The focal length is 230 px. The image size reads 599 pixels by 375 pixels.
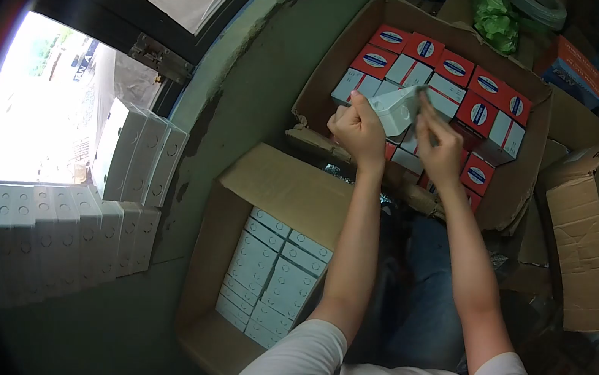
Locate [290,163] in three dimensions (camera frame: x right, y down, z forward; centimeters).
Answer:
(-1.9, -4.8, 47.8)

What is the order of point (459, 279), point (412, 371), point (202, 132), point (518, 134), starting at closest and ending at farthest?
point (412, 371) → point (459, 279) → point (202, 132) → point (518, 134)

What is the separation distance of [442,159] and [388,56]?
1.753ft

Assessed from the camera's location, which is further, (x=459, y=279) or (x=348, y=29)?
(x=348, y=29)

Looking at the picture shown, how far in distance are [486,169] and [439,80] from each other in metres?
0.37

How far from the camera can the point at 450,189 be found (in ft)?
0.97

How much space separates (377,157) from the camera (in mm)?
318

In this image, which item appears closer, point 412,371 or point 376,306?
point 412,371

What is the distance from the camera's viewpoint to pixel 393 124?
29.2 cm

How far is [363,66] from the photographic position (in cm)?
66.3

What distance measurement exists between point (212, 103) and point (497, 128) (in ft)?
2.48

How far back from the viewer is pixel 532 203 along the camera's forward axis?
16.64 inches

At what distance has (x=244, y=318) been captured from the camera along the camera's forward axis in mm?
657

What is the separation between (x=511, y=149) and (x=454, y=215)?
0.47m

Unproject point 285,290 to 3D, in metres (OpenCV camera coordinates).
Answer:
(-0.046, 0.287, 0.616)

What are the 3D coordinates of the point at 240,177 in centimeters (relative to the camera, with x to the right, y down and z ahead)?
(-12.3, -2.2, 47.1)

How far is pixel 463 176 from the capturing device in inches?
26.78

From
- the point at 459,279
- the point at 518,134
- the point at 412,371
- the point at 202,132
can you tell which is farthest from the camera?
the point at 518,134

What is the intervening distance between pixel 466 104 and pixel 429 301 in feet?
1.89

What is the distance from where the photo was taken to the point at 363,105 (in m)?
0.29

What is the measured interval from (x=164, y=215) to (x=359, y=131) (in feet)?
1.18

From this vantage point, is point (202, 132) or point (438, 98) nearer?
point (202, 132)

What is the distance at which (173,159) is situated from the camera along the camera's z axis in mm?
334
